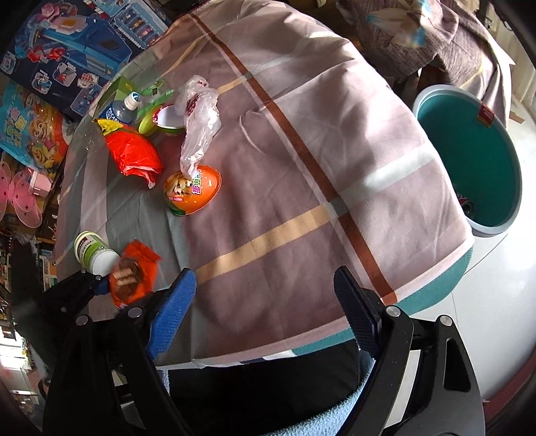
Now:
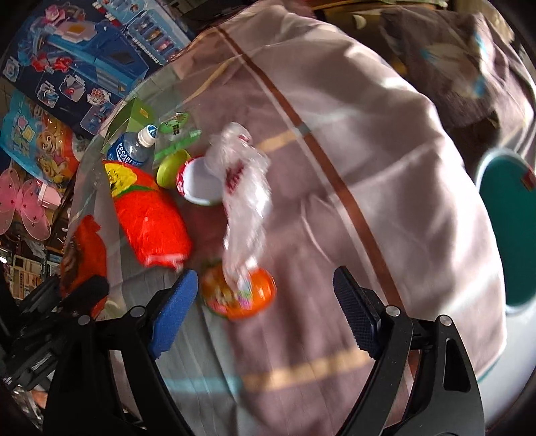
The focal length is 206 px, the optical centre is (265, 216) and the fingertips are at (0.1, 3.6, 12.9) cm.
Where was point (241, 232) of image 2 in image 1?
[194, 137]
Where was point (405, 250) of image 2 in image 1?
[321, 133]
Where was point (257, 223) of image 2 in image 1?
[206, 130]
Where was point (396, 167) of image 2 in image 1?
[310, 82]
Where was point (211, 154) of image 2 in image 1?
[179, 98]
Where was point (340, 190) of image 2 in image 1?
[268, 103]
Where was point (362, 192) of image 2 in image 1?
[284, 102]
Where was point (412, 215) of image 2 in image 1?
[325, 110]
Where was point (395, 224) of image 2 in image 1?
[312, 118]
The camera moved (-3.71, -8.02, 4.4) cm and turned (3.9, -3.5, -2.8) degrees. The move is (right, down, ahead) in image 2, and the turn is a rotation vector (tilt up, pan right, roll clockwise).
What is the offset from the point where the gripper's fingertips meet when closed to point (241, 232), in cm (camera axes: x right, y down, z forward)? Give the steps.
Match in image 1: (194, 137)
Lens distortion: too large to triangulate
Depth by eye: about 15.0 cm
Right of the camera = (x - centre x) * depth / focal length = (241 - 265) * 15.0 / 206 = -1.7 cm
Down from the camera = (y - centre y) * depth / focal length = (232 - 216) * 15.0 / 206 = 1.2 cm
From the fingertips = (right, down, depth) - fingertips = (-1.7, 1.2, 15.0) - (0.1, 3.6, 12.9) = (-1.8, -2.4, 2.1) cm
Between the fingers? no
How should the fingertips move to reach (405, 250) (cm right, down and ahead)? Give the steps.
Match in image 1: (321, 133)
Lens distortion: too large to triangulate
Depth by eye: about 11.8 cm
Right of the camera: about 9.8 cm
Down from the camera: about 2.4 cm
From the fingertips = (right, down, depth) - fingertips = (9.8, 2.4, 11.8) - (0.1, 3.6, 12.9) = (9.7, -1.2, -1.1) cm
Between the fingers? no
